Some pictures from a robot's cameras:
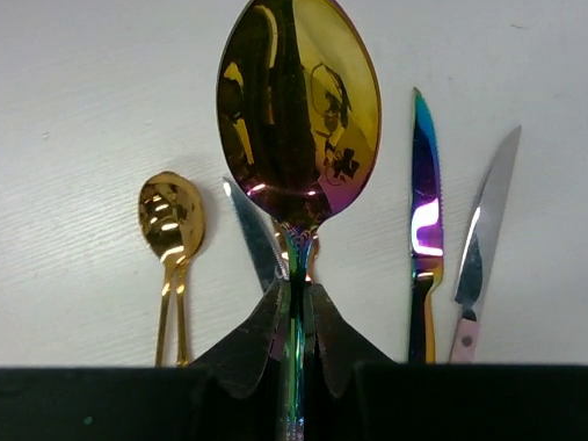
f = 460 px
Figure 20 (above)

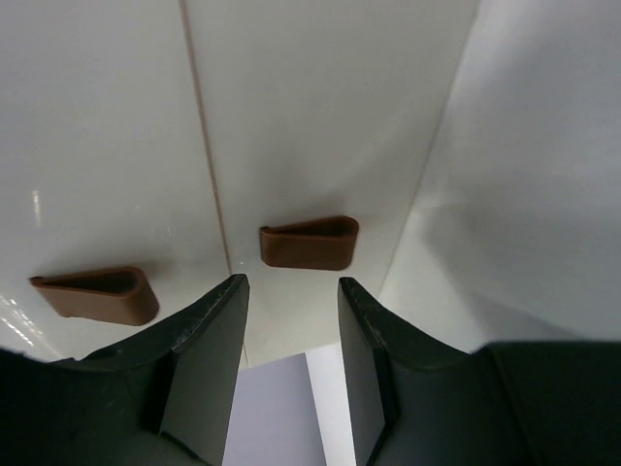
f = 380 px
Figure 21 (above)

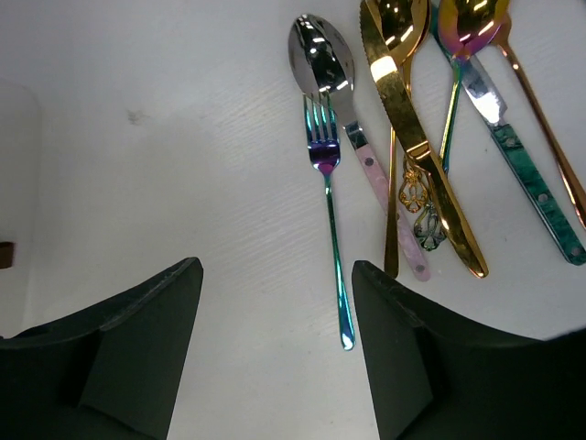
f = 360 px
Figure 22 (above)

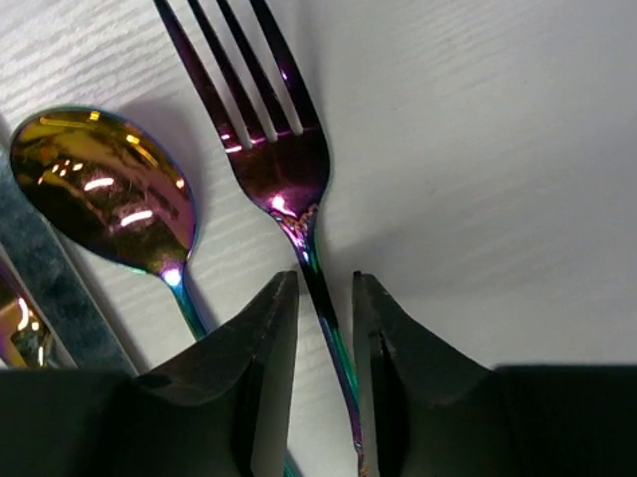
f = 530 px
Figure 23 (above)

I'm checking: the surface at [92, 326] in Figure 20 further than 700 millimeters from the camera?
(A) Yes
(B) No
(B) No
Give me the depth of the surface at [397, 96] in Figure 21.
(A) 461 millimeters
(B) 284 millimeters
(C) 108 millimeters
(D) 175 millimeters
(C) 108 millimeters
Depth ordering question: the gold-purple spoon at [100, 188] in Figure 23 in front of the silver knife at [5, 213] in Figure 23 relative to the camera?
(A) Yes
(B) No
(A) Yes
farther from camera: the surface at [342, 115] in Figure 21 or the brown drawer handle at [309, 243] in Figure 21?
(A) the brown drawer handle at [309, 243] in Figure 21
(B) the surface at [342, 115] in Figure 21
(A) the brown drawer handle at [309, 243] in Figure 21
